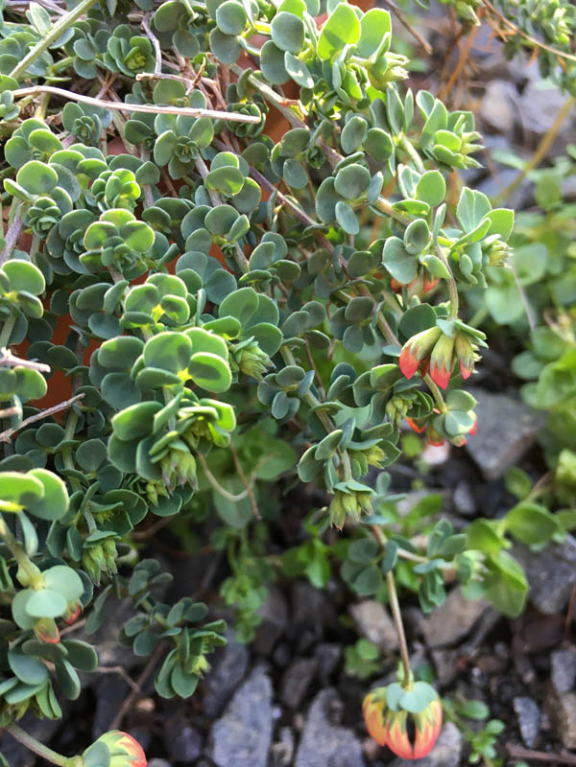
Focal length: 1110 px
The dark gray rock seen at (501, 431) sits 428 mm from the camera.
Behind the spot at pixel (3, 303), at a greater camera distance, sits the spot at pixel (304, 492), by 159 mm.
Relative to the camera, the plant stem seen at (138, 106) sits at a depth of 272 mm.
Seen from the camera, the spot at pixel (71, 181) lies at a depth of 264 mm.
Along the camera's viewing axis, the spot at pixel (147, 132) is 279 mm out.
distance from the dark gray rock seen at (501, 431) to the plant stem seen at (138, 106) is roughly 214 mm
